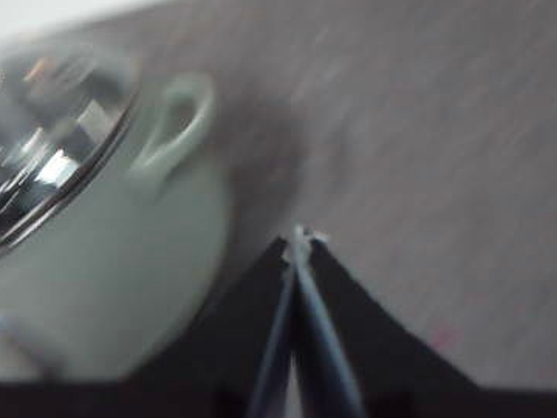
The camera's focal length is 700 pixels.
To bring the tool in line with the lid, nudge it left.
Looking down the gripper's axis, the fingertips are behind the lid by 32.1 centimeters.
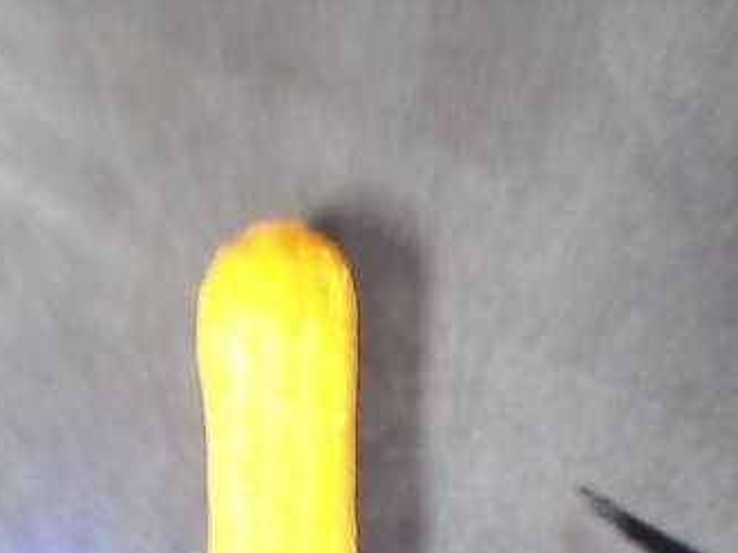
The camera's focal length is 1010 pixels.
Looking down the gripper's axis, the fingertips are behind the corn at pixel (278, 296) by 11.7 centimeters.
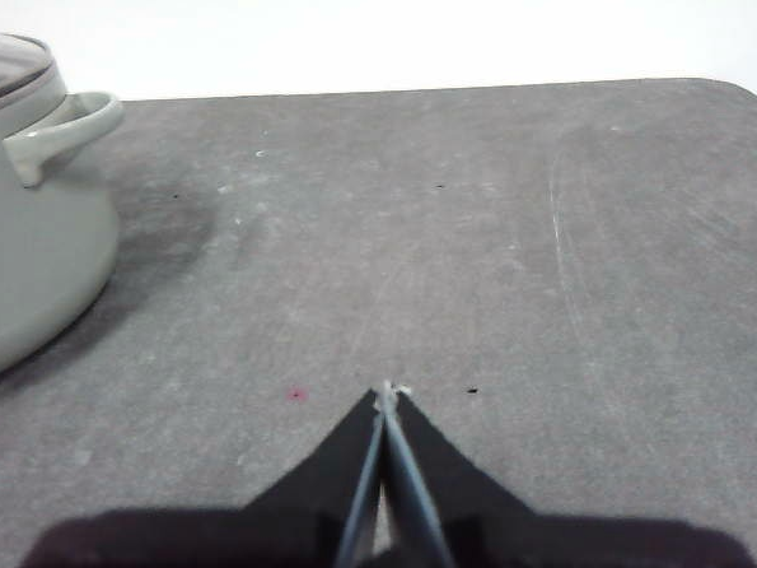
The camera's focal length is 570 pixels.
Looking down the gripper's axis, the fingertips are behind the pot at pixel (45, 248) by 16.7 centimeters.
